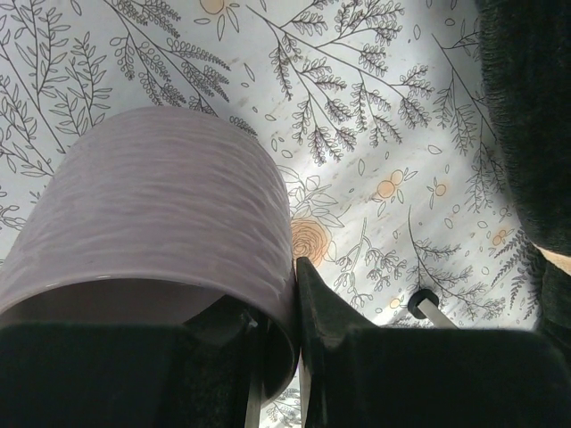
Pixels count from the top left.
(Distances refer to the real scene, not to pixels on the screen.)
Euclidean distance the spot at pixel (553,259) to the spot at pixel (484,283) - 6 centimetres.
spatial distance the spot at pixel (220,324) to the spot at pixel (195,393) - 4 centimetres.
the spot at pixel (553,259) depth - 23 centimetres.
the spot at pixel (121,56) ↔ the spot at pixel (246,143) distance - 7 centimetres.
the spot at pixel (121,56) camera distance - 15 centimetres.
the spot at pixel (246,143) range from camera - 13 centimetres.
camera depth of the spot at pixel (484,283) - 28 centimetres.
